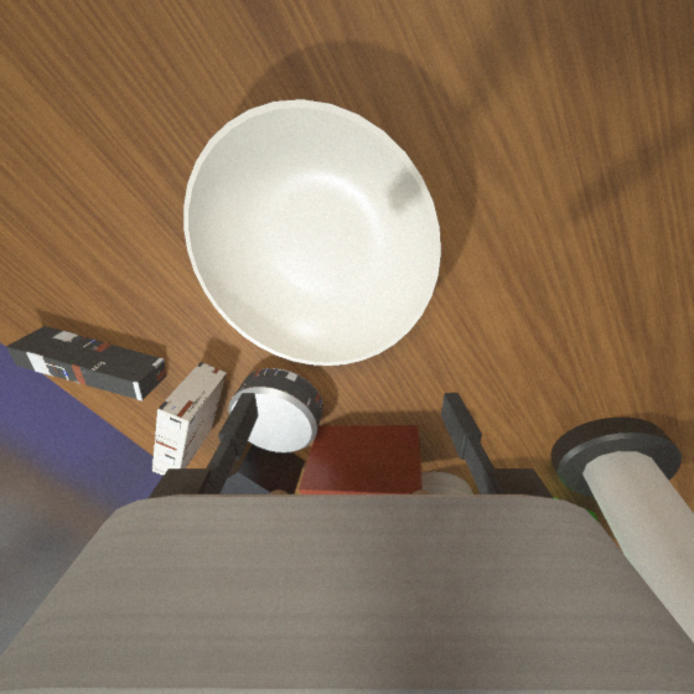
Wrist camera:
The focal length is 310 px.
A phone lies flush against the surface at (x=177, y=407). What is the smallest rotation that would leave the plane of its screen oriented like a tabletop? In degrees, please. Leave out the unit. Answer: 90
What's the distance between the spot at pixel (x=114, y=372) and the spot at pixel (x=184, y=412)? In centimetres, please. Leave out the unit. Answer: 9
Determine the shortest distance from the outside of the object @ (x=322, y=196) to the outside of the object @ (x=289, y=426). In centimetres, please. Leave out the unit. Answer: 4
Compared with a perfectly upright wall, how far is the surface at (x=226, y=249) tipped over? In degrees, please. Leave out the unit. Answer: 49
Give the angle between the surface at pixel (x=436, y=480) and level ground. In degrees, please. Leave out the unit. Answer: 79
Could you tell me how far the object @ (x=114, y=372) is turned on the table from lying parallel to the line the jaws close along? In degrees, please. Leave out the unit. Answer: 13
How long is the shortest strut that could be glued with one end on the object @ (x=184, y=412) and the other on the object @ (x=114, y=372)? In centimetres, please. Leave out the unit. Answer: 3
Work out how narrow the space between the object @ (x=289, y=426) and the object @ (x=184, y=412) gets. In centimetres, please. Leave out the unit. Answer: 2
